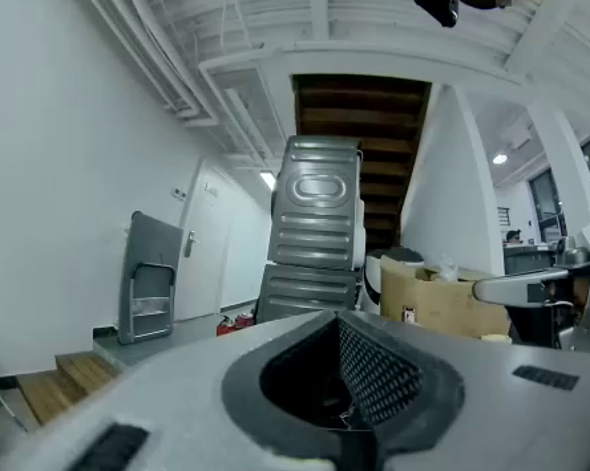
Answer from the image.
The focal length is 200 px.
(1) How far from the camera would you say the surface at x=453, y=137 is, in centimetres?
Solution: About 117.1 cm
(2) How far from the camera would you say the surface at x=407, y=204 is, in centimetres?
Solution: About 235.1 cm
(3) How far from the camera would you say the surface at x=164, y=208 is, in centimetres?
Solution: About 205.8 cm
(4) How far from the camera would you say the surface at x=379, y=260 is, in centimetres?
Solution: About 158.6 cm
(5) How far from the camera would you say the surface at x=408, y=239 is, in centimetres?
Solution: About 230.2 cm
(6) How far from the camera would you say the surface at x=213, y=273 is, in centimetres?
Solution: About 305.1 cm
